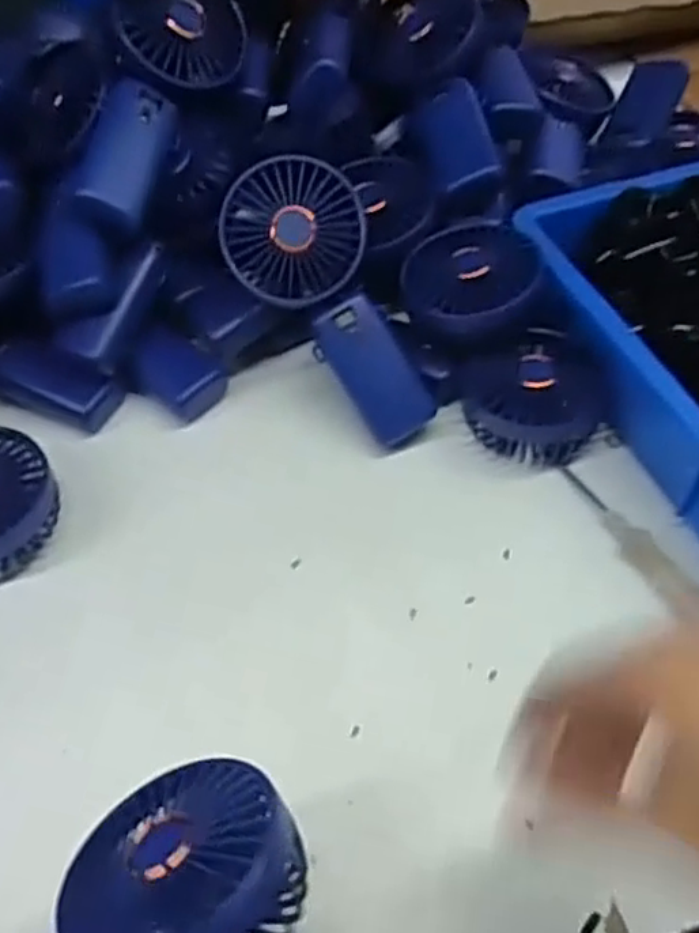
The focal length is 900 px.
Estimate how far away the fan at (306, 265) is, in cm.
54.3
